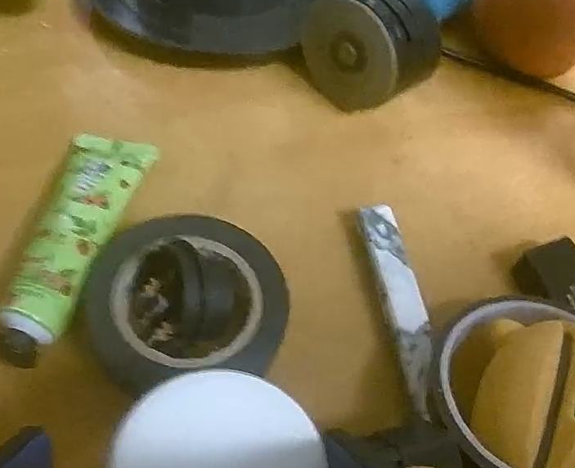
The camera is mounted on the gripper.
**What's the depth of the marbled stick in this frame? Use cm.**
20.9 centimeters

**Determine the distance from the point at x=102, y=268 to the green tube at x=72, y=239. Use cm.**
1.6 centimeters

